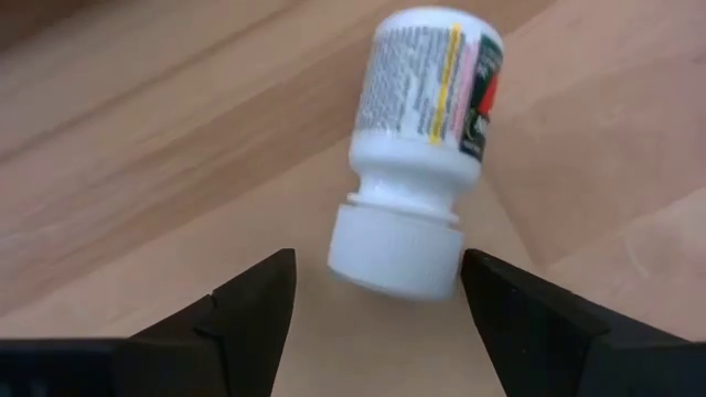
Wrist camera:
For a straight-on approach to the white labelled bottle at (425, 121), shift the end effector 0.7cm to the right and 4.4cm up.
